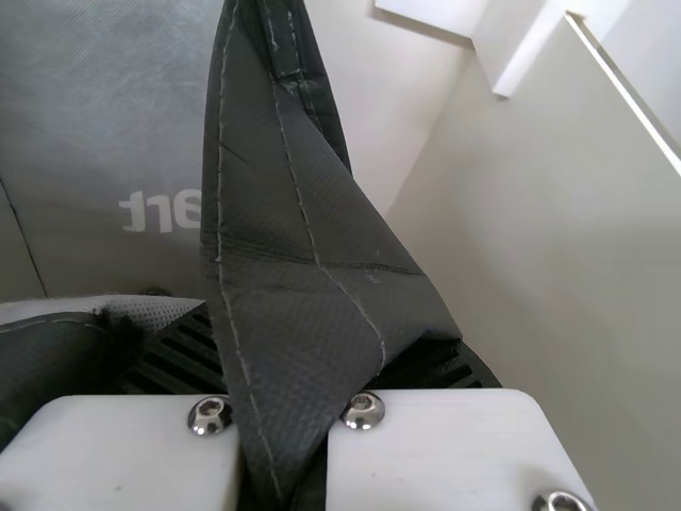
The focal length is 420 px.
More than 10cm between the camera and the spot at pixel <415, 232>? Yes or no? Yes.
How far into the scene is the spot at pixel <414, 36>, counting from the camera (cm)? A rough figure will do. Approx. 27cm.
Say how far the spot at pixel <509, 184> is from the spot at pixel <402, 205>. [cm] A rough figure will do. Approx. 14cm.
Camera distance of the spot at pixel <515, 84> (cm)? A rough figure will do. Approx. 21cm.
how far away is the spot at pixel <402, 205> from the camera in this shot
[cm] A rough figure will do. Approx. 35cm.
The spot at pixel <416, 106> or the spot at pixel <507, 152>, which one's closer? The spot at pixel <507, 152>.
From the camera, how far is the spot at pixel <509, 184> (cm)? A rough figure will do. Approx. 22cm.
